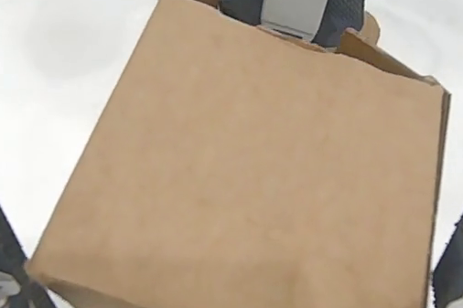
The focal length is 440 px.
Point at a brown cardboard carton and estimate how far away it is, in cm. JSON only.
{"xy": [267, 122], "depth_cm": 11.1}
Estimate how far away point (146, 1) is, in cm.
21.8
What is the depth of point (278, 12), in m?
0.15
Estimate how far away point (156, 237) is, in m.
0.10
